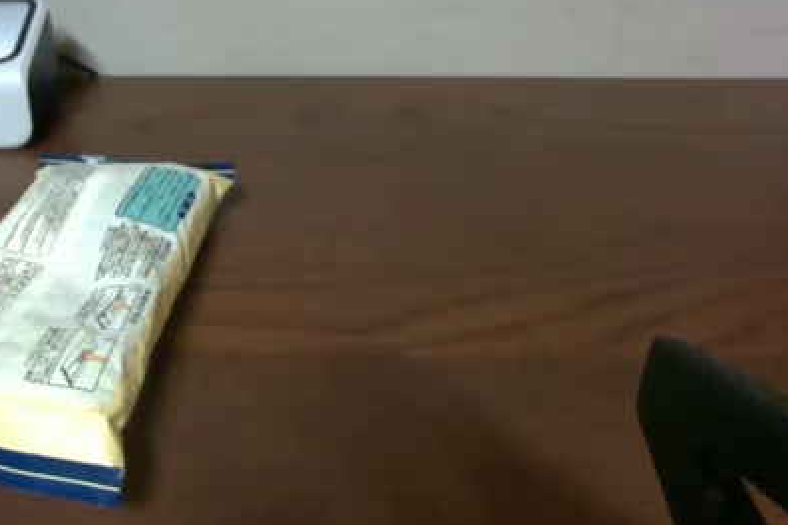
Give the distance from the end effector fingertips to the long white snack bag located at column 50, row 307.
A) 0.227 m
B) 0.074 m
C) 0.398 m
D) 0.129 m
A)
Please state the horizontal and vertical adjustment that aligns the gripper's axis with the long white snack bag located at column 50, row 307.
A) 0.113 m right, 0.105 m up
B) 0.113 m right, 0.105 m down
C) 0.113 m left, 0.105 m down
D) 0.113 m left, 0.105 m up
C)
